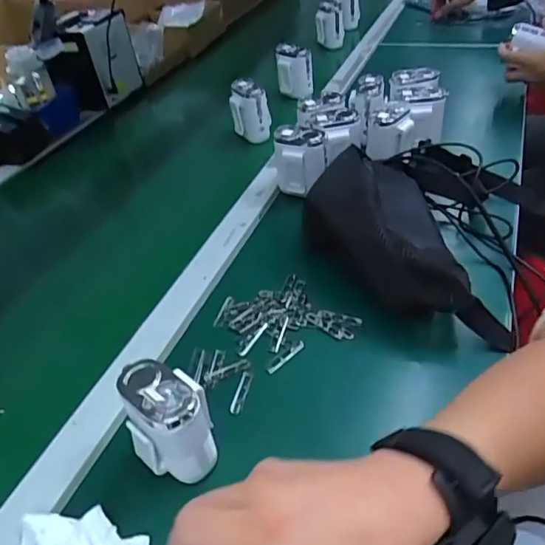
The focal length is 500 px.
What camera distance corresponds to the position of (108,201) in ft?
3.306

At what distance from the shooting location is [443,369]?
17.57 inches

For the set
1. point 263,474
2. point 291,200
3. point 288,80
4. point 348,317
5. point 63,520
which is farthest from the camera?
point 288,80

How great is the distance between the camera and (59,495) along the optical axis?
0.372 metres

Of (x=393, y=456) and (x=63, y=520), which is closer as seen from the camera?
(x=393, y=456)

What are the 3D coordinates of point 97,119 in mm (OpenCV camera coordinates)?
(-337, -296, 957)

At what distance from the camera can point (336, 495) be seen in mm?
253

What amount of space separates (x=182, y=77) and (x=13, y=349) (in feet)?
2.510

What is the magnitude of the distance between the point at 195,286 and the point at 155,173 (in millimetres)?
580

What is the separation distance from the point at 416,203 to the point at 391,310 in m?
0.134

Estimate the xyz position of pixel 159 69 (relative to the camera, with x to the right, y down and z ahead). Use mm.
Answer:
(-245, -442, 1079)

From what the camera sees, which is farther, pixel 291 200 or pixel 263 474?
pixel 291 200

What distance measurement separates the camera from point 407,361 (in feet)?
1.484

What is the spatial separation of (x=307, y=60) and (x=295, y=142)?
346mm

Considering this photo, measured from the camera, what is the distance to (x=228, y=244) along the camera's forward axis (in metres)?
0.606

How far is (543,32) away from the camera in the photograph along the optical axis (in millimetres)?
741

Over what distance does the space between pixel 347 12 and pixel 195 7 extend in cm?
36.8

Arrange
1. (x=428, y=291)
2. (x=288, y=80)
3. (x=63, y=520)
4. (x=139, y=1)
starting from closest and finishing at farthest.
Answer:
(x=63, y=520)
(x=428, y=291)
(x=288, y=80)
(x=139, y=1)

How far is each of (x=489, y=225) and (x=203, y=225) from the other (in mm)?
410

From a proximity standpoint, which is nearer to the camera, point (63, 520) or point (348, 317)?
point (63, 520)

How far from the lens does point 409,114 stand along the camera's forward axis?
646 mm

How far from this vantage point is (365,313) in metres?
0.473

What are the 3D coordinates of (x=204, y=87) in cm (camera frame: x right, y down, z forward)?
(-16.5, -44.6, 119.3)
